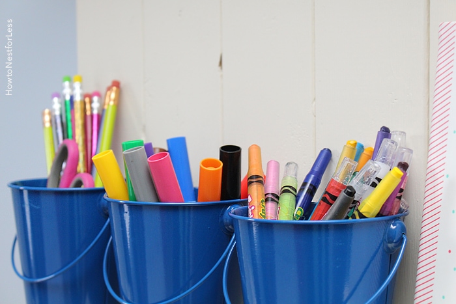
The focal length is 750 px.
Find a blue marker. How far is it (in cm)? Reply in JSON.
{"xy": [311, 183], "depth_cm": 51.1}
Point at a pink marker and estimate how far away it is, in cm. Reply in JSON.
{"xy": [271, 189], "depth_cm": 51.1}
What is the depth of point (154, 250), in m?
0.516
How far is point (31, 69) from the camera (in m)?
0.757
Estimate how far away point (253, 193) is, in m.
0.500
